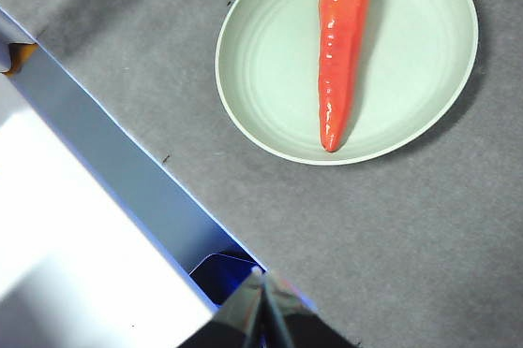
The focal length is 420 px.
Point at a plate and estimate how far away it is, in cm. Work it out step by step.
Pixel: (420, 42)
Edge pixels: (216, 71), (470, 71)
Apparent size = 470 - 216 = 254 px
Real size ~ 18.9 cm
Distance from the camera = focal length * real size / apparent size = 420 * 18.9 / 254 = 31.3 cm
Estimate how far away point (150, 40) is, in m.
0.40
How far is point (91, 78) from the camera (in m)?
0.41
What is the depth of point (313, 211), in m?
0.32
